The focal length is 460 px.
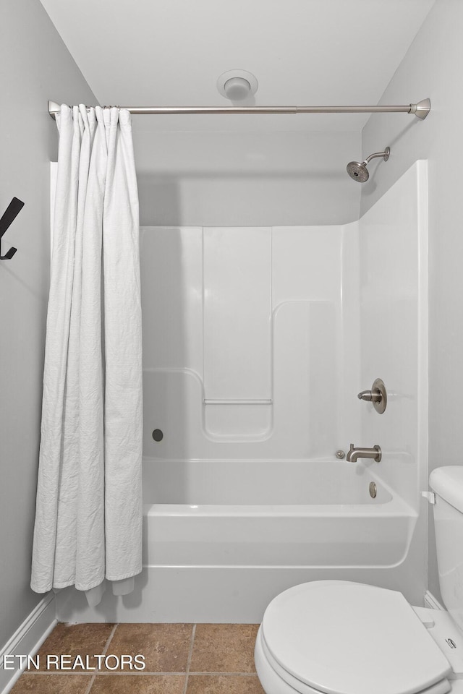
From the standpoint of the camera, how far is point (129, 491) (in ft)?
5.41

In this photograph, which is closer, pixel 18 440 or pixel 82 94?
pixel 18 440

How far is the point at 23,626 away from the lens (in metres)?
1.55

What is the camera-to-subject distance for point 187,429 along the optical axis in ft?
8.51

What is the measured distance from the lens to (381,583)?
5.66 ft

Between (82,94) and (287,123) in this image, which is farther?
(287,123)

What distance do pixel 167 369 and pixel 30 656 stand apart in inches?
56.2

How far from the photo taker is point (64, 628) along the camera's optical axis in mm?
1744

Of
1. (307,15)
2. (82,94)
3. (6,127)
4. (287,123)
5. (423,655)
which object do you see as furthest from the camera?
(287,123)

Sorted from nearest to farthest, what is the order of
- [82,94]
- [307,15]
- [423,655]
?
[423,655] → [307,15] → [82,94]

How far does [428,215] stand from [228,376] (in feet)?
4.43

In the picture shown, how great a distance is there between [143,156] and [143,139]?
0.32 ft

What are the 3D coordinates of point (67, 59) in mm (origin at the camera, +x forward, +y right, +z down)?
(1962, -701, -1230)

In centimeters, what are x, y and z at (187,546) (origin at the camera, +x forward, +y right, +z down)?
(172, -16, 75)

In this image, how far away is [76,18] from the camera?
5.86ft

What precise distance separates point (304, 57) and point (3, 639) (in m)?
2.50

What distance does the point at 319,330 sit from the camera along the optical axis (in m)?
2.61

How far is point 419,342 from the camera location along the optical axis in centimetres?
171

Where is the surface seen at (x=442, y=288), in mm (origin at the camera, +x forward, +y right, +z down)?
(1609, 740, -204)

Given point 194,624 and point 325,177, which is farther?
point 325,177

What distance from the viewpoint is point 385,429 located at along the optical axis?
80.4 inches

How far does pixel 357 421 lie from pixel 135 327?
4.78 ft

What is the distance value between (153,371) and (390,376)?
4.22 feet
